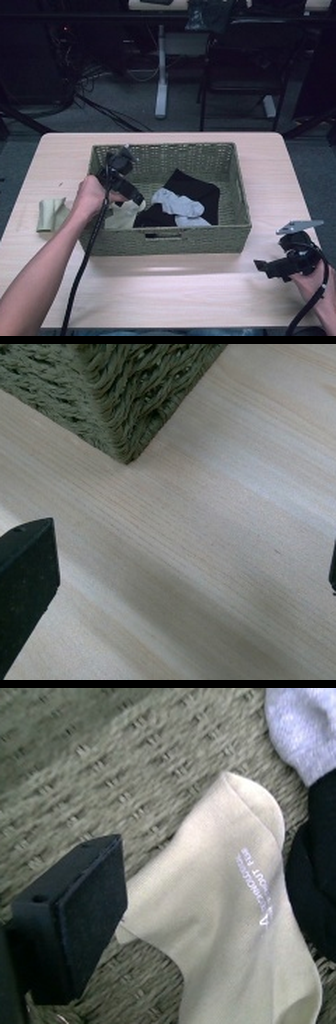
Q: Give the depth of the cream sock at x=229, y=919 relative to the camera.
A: 0.148 metres.
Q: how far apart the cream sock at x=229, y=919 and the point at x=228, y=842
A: 0.034 metres.
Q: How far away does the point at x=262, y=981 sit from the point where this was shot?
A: 0.140 metres.
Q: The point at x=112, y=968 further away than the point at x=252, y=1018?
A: Yep.
